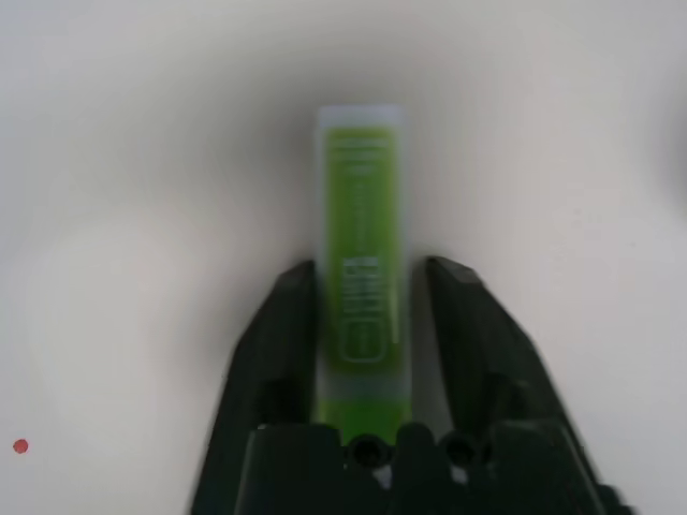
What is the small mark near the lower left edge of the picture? It is a small red dot on the pale surface.
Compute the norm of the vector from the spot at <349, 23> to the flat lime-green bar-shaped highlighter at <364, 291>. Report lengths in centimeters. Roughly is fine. approx. 7 cm
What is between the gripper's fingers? A slim lime-green and white bar
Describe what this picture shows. A blurry close-up shows a black two-fingered gripper around a slim lime-green bar with white edges and pale printing, above a whitish surface.
